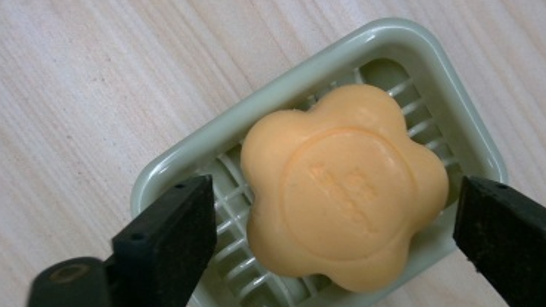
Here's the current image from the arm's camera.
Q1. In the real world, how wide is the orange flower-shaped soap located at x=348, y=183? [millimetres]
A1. About 48 millimetres.

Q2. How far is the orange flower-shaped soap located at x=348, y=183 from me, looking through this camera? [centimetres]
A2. About 7.5 centimetres.

